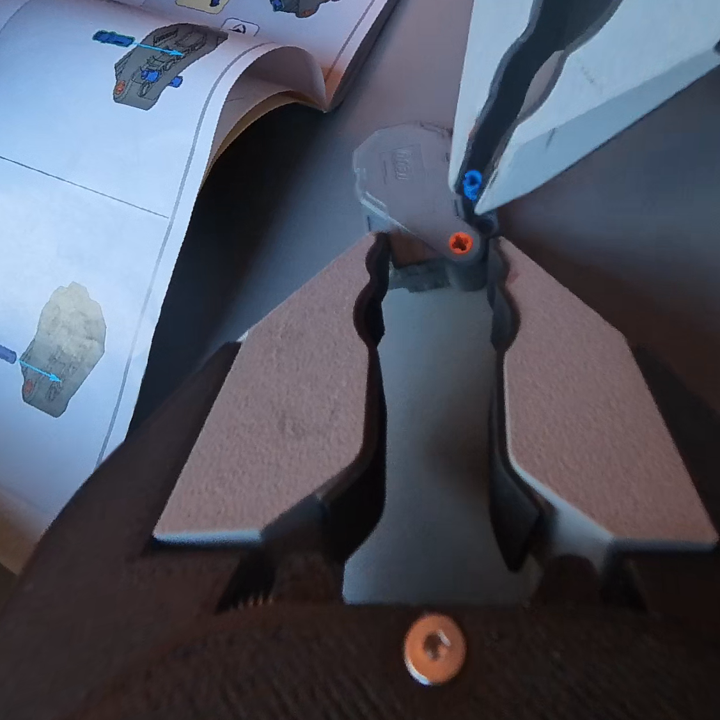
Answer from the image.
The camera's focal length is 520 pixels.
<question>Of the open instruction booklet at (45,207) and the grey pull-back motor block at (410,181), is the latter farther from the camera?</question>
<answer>no</answer>
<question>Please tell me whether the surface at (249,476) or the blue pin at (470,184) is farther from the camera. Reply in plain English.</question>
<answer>The blue pin at (470,184).</answer>
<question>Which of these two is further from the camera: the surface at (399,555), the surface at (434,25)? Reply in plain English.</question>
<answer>The surface at (434,25) is more distant.</answer>
